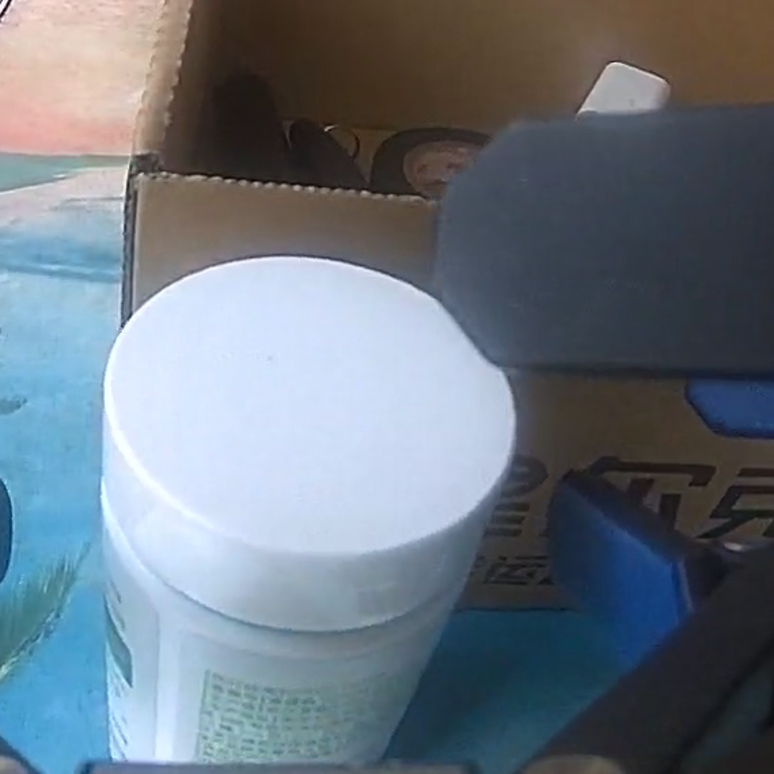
The real width of the white lid seen at <310, 435> is roughly 5.1 cm.
From where the picture was taken, the white lid seen at <310, 435> is about 12.4 cm away.
